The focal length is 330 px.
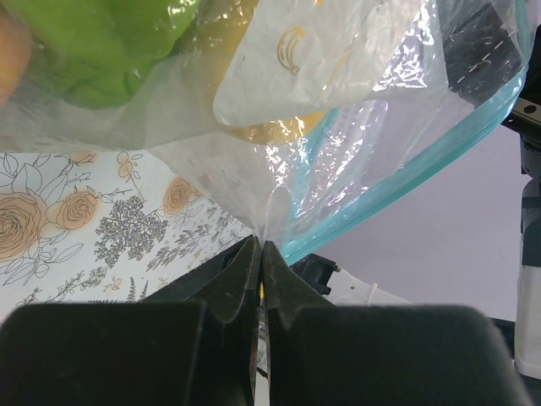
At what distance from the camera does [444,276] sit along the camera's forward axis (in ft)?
2.43

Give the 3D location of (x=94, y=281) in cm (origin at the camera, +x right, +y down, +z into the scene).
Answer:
(-12.8, 5.6, 24.8)

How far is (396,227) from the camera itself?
2.483 feet

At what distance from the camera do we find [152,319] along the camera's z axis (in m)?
0.03

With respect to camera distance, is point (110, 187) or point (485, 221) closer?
point (110, 187)

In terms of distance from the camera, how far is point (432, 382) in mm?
28

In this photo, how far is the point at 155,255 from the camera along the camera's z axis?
311 mm

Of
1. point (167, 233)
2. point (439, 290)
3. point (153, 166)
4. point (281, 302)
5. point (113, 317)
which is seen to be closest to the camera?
point (113, 317)

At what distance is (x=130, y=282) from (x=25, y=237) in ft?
0.40

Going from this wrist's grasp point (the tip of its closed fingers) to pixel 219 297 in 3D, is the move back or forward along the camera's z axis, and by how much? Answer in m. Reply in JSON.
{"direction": "back", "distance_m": 0.069}

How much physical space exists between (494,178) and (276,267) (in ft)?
2.39

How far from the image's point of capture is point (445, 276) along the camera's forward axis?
739mm

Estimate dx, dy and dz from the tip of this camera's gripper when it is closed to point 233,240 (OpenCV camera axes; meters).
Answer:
(-0.043, 0.033, 0.339)

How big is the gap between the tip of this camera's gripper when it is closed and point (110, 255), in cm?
15.7

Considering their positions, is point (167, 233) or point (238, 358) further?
point (167, 233)

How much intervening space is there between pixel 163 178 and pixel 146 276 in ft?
0.33

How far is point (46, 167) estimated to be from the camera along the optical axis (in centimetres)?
17.7

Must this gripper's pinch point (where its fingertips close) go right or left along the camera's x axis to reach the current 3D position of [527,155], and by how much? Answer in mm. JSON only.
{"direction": "right", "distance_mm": 215}

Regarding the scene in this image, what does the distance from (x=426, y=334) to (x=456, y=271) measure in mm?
820

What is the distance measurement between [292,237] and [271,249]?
0.107 ft

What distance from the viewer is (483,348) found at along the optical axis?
0.03m

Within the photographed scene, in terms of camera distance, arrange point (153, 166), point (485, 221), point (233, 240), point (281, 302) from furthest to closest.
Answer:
point (485, 221) → point (233, 240) → point (153, 166) → point (281, 302)

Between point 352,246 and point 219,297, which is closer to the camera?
point 219,297

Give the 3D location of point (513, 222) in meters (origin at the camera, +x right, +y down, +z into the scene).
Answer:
(0.507, 0.034, 0.665)

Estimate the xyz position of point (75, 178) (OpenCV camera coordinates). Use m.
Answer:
(-0.113, -0.016, 0.197)

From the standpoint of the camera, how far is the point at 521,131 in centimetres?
20.9

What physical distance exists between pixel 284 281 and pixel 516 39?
0.23m
